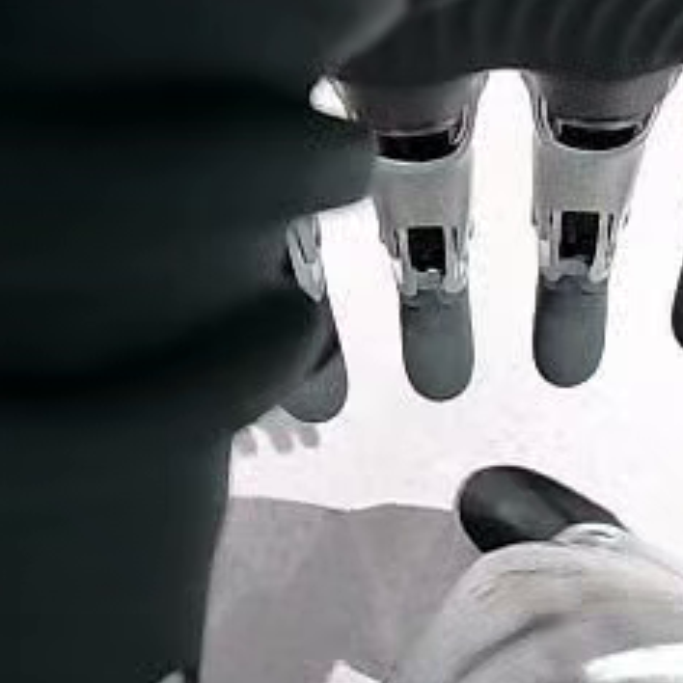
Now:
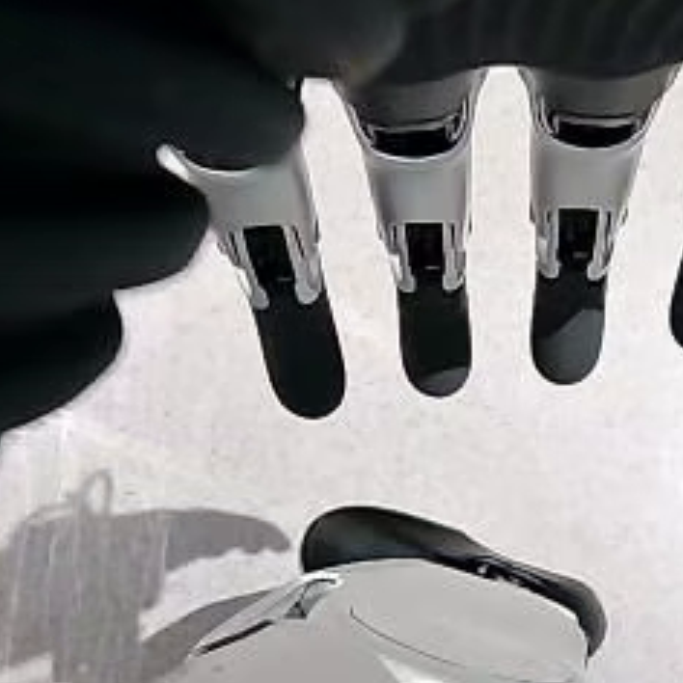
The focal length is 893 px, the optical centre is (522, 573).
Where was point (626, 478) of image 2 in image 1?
out of view
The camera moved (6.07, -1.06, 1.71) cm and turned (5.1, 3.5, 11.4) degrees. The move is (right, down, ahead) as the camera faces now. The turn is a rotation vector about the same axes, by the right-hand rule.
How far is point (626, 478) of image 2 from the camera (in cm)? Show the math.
In image 1: out of view, so can't triangulate
Depth: about 61.0 cm
